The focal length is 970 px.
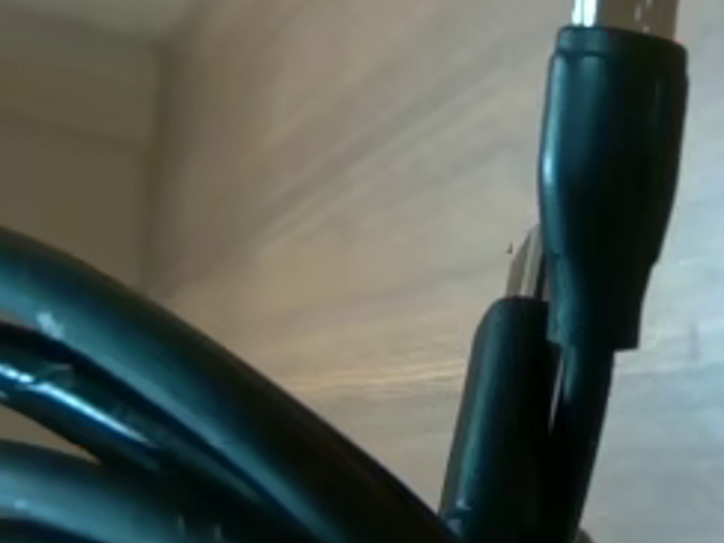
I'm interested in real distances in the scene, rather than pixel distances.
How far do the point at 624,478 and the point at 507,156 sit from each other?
154 mm

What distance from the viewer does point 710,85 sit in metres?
0.312

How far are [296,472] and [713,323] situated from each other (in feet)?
0.807

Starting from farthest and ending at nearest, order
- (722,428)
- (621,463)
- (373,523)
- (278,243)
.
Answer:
(278,243), (621,463), (722,428), (373,523)

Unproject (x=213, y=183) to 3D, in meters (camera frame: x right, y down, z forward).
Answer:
(-0.117, -0.072, 0.805)

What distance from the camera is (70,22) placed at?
37.75 inches

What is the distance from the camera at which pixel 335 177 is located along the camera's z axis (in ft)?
1.931

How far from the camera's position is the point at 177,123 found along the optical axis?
3.055ft

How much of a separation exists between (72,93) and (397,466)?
24.34 inches

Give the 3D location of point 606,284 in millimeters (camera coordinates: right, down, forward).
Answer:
(25, 1, 97)

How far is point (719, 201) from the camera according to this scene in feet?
1.000

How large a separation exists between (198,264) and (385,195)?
0.332 metres

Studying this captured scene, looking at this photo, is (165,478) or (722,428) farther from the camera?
(722,428)

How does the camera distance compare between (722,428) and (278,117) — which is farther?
(278,117)

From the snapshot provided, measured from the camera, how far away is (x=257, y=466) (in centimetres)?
8.8

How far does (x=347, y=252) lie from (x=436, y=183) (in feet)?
0.322

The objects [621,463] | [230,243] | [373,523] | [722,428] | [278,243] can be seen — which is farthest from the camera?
[230,243]

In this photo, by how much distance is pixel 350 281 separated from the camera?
1.806 ft

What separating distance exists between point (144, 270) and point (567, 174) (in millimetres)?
896

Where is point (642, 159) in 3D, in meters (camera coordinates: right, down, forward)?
(0.028, -0.011, 0.095)

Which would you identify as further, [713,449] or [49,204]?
[49,204]

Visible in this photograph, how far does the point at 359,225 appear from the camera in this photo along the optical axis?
1.806ft

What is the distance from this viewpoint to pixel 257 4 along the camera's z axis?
2.480ft
